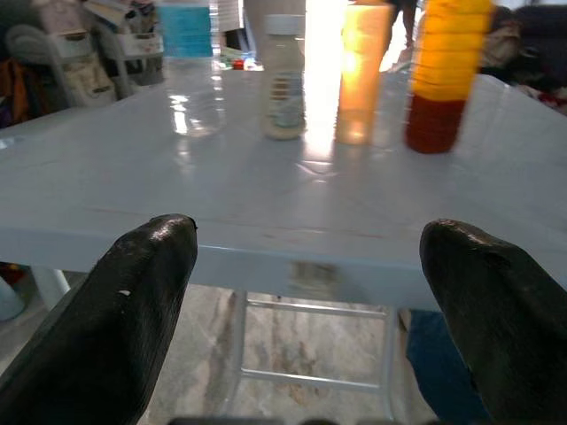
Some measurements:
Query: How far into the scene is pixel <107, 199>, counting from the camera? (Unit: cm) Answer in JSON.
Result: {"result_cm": 31.1}
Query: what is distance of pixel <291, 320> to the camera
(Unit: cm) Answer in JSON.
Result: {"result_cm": 107.5}
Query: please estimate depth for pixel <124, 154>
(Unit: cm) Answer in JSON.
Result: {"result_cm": 40.3}
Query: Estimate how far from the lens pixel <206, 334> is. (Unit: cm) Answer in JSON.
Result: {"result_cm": 107.6}
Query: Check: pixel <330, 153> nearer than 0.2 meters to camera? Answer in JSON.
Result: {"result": false}
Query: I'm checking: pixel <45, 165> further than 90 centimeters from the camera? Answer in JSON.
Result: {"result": false}
